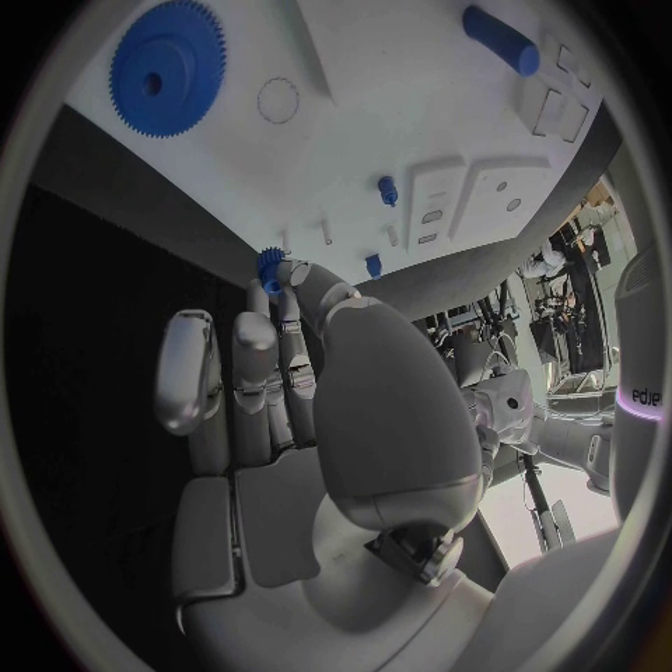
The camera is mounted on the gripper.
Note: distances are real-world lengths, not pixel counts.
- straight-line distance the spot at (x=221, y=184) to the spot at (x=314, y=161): 2.5 inches
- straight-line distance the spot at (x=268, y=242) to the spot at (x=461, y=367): 64.6 inches
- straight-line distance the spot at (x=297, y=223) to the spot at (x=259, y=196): 1.7 inches
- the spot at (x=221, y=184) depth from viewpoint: 3.9 inches
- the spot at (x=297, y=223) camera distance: 6.1 inches
